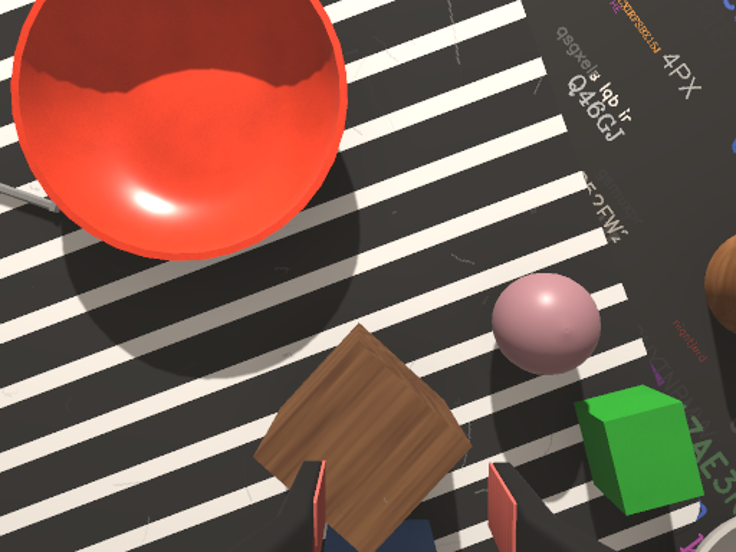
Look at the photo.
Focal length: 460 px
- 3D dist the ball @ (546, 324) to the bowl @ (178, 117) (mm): 180
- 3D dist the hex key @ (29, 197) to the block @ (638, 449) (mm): 286
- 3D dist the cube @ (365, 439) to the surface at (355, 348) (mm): 32
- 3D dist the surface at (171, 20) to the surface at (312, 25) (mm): 67
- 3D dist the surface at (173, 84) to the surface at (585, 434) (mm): 247
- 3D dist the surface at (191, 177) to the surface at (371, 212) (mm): 83
